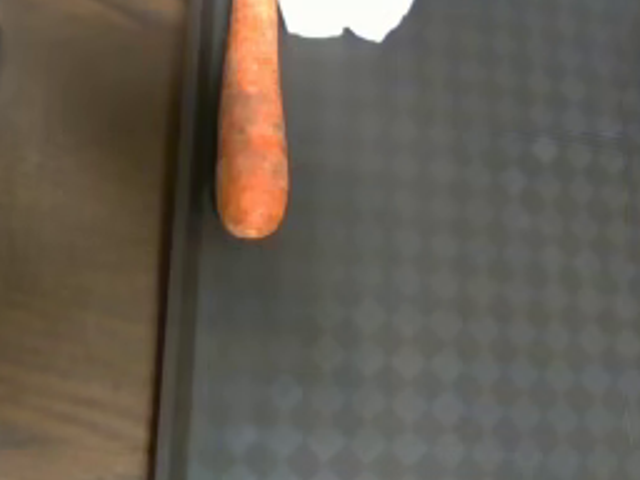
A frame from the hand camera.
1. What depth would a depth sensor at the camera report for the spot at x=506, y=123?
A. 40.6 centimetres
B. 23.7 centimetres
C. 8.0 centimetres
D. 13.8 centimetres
A.
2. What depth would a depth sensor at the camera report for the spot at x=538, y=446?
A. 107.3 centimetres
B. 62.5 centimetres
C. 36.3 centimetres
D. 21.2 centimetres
C.
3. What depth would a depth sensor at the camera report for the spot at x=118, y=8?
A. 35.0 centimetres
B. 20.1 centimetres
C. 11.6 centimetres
A.
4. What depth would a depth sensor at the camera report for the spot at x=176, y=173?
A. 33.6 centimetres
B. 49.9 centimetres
A.
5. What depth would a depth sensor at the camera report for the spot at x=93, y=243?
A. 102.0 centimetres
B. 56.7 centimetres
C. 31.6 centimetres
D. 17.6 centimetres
C.
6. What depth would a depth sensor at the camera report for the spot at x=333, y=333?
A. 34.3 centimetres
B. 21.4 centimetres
A.
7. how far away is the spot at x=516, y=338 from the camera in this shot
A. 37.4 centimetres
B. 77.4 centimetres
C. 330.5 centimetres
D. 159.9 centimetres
A.
